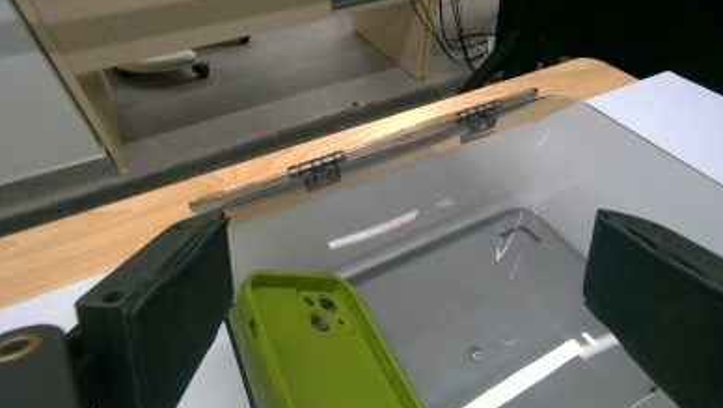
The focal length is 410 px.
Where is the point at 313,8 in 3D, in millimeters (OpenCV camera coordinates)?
(-151, -622, 1284)

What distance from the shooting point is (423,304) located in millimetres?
260

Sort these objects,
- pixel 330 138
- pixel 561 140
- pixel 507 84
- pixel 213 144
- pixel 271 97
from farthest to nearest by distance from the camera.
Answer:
pixel 271 97, pixel 213 144, pixel 507 84, pixel 330 138, pixel 561 140

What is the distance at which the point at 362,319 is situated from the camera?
241 millimetres

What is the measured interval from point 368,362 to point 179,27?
4.018 ft

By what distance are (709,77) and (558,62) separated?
1.503ft

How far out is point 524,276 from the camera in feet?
0.894

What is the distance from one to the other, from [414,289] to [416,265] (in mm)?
20

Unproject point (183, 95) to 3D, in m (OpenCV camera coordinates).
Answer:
(-0.731, -0.444, 1.662)

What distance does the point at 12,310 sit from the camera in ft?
0.864

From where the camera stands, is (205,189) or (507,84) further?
(507,84)

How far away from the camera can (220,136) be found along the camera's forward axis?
4.811 ft

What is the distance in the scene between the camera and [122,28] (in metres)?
1.091

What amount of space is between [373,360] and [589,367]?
0.124 metres

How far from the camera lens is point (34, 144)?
117.0 cm

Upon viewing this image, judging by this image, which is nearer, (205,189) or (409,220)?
(409,220)

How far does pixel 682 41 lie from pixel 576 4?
34.9 cm

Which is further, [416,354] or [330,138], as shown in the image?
[330,138]

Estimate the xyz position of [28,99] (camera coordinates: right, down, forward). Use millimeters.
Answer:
(-890, -279, 1080)

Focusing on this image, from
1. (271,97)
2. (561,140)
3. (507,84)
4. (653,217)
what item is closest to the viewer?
(653,217)

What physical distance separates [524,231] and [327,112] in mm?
1336

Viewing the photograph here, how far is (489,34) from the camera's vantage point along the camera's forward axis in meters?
1.937

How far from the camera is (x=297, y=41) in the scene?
1.983 m
